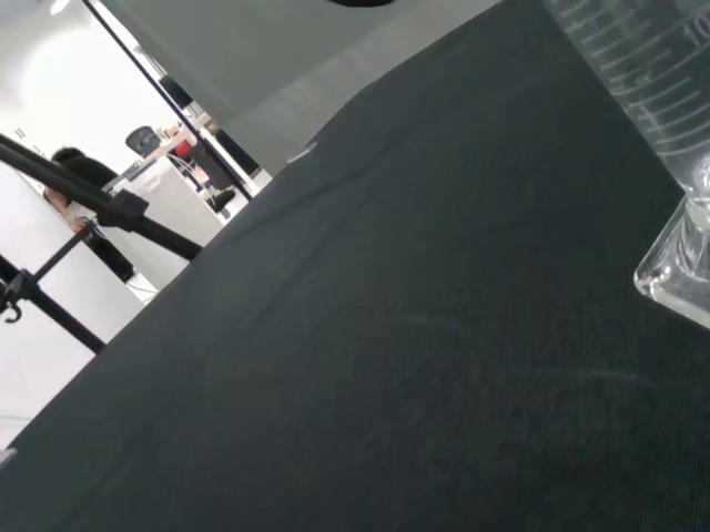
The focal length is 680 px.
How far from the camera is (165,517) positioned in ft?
0.842

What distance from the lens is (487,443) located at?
0.578ft

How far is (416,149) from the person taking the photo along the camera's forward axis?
46.0 cm

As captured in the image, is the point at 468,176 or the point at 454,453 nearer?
the point at 454,453

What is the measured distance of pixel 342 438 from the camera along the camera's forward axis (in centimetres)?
22.3

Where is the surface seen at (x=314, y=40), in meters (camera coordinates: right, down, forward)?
(-0.093, -0.484, 1.450)

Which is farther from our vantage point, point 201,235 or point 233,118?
point 201,235

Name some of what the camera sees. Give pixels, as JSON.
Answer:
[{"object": "graduated cylinder", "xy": [653, 99]}]

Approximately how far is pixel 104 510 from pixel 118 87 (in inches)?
306.65

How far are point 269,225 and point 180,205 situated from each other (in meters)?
2.124

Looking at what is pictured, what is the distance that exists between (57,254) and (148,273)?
2.154 metres

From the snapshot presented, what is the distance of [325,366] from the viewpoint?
27.4 cm

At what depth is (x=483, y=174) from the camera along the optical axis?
339 millimetres

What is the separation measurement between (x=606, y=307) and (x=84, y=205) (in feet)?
2.010

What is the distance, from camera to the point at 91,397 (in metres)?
0.473

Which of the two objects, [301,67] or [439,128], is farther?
[301,67]

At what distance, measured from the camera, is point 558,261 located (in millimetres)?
227

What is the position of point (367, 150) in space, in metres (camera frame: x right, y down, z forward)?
(0.008, -0.096, 0.557)
